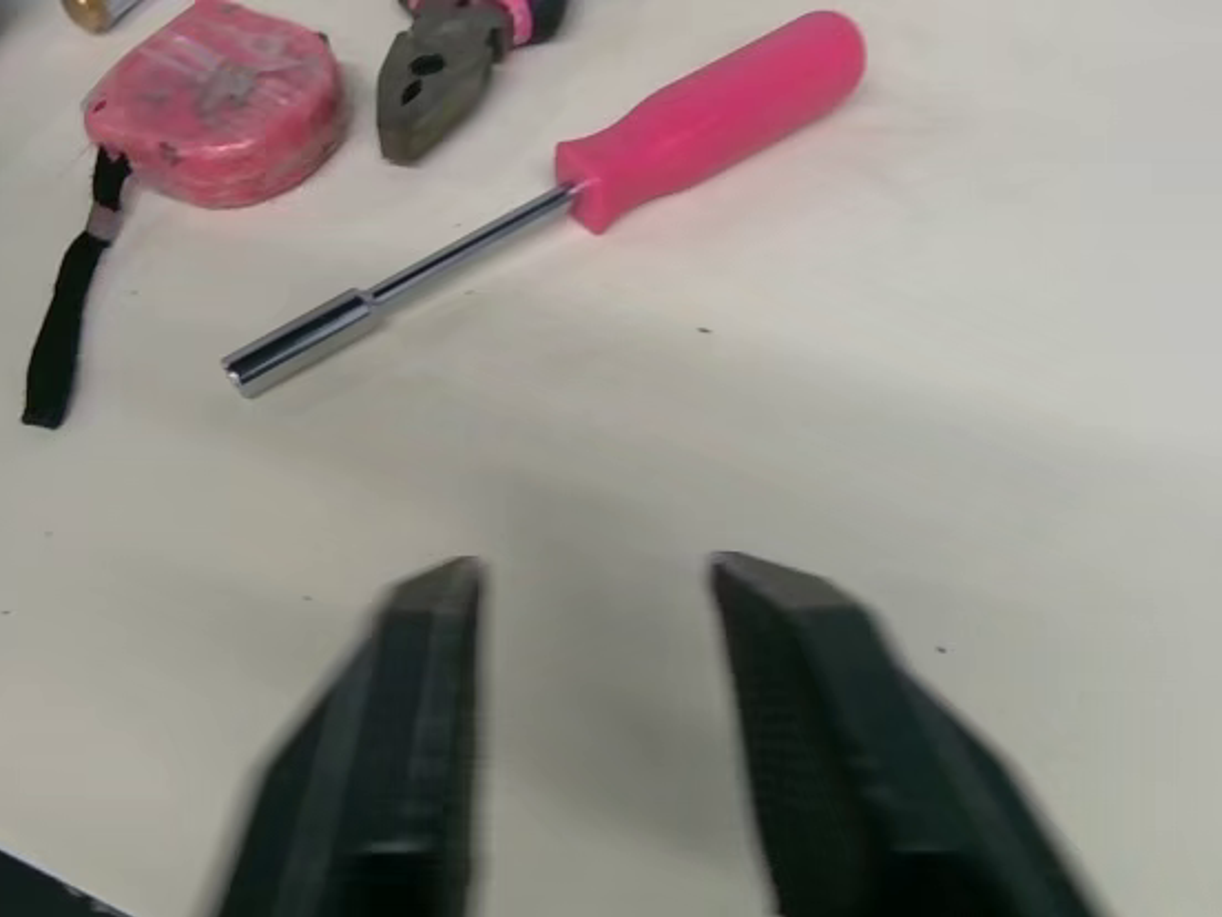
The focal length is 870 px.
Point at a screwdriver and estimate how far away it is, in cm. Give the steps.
Location: (791, 76)
Edges: (231, 380), (861, 37)
Span in the image = √((861 − 231)² + (380 − 37)²) = 717 px
Physical span ≈ 17.1 cm
Distance = focal length × physical span ÷ span in the image = 870 × 17.1 ÷ 717 = 20.7 cm
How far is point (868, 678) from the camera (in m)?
0.068
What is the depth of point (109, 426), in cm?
19.3
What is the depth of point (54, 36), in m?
0.264
